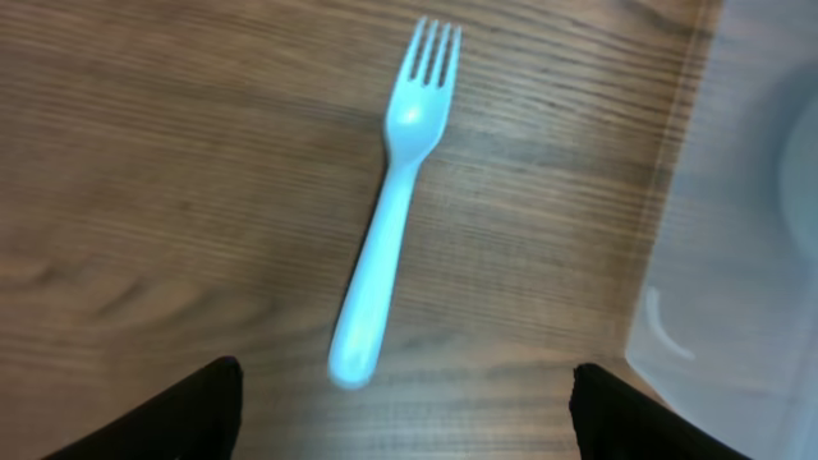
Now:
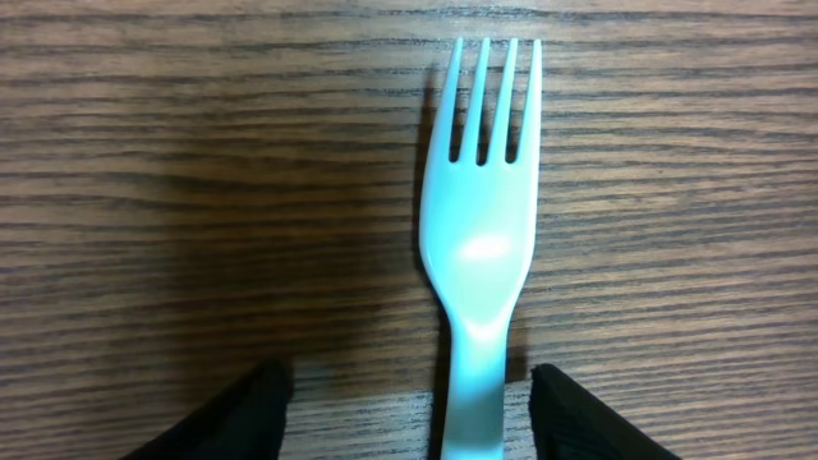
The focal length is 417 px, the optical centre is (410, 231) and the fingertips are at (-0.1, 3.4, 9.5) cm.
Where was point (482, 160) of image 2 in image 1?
[425, 84]
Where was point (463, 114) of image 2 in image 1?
[419, 59]
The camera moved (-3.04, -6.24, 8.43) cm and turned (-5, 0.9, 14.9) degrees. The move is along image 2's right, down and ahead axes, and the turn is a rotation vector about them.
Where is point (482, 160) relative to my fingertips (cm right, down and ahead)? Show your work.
In image 1: (425, 84)
Lens distortion: small
With the camera's turn undone = (425, 84) rotated by (5, -0.9, -14.9) degrees = (374, 44)
Parallax in y = 44 - 160 = -116 px
Pixels from centre = 44 - 231 = -187 px
Depth = (focal length * move down - pixels from centre * move ahead) / parallax = (417 * (-6.24) - (-187) * 8.43) / (-116) = (-2602.08 - (-1576.41)) / (-116) = -1025.67 / (-116) = 8.8 cm
Right of the camera = (x - centre x) * depth / focal length = (482 - 410) * 8.8 / 417 = 1.5 cm
Down from the camera = (y - centre y) * depth / focal length = (160 - 231) * 8.8 / 417 = -1.5 cm
From the fingertips = (right, down, depth) - fingertips = (1.5, -1.5, 8.8) - (-0.1, 3.4, 9.5) = (1.6, -4.9, -0.7) cm
Between the fingers? no
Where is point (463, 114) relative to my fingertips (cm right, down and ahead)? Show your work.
In image 1: (419, 59)
Lens distortion: small
With the camera's turn undone = (419, 59) rotated by (5, -0.9, -14.9) degrees = (362, 20)
Parallax in x = 362 - 463 = -101 px
Pixels from centre = 362 - 410 = -48 px
Depth = (focal length * move right - pixels from centre * move ahead) / parallax = (417 * (-3.04) - (-48) * 8.43) / (-101) = (-1267.68 - (-404.64)) / (-101) = -863.04 / (-101) = 8.5 cm
Right of the camera = (x - centre x) * depth / focal length = (463 - 410) * 8.5 / 417 = 1.1 cm
Down from the camera = (y - centre y) * depth / focal length = (114 - 231) * 8.5 / 417 = -2.4 cm
From the fingertips = (right, down, depth) - fingertips = (1.1, -2.4, 8.5) - (-0.1, 3.4, 9.5) = (1.2, -5.8, -1.0) cm
Between the fingers? no
